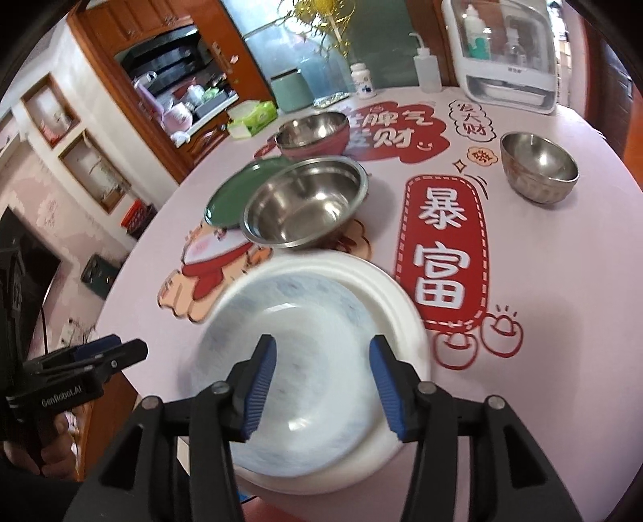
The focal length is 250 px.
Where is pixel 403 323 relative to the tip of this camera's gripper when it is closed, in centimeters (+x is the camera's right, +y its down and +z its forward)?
(6.1, 0.0, 5.1)

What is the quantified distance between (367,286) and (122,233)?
1.746m

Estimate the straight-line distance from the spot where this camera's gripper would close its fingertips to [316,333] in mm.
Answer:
85

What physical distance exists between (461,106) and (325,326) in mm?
536

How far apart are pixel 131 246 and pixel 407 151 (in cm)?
175.9

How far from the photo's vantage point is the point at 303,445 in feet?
0.525

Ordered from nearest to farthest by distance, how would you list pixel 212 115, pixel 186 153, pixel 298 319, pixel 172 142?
pixel 298 319 < pixel 172 142 < pixel 186 153 < pixel 212 115

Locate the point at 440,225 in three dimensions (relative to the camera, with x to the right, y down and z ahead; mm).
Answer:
(125, -54, 237)

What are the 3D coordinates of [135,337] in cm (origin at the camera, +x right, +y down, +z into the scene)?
(-31.2, 10.2, 31.3)

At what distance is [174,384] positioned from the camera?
23.9cm

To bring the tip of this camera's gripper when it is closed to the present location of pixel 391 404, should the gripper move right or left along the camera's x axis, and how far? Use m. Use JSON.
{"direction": "right", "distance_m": 0.024}

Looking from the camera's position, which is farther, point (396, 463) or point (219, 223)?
point (219, 223)

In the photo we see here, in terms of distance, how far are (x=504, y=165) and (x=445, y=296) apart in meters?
0.183

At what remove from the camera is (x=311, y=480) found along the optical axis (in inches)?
5.28

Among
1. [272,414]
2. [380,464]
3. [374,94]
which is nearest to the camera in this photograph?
[380,464]

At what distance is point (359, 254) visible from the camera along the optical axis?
0.252m

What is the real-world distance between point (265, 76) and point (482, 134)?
2.384ft

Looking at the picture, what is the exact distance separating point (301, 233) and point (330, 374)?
17.4 centimetres

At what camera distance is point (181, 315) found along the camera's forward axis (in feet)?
0.972

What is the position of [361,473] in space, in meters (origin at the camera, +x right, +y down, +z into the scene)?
(0.027, 0.136, 0.128)

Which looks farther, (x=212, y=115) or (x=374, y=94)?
(x=212, y=115)

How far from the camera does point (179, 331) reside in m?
0.282

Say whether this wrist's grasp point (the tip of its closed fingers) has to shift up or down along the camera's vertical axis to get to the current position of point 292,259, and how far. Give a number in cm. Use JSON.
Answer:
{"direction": "up", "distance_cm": 5.3}

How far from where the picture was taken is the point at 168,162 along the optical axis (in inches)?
43.60

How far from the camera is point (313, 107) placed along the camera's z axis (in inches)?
23.20

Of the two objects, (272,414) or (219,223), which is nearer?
(272,414)

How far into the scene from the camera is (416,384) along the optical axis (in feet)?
0.259
